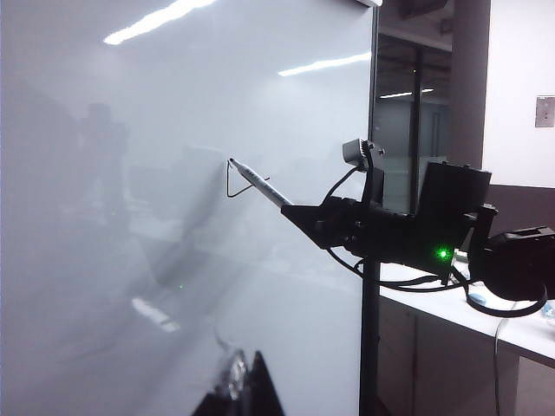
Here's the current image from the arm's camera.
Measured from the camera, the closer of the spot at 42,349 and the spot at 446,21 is the spot at 42,349.
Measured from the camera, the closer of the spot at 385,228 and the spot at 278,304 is the spot at 385,228.
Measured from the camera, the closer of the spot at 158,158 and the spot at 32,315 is the spot at 32,315.
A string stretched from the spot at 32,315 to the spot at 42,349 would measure 41 mm.
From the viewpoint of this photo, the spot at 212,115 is 525 mm away.
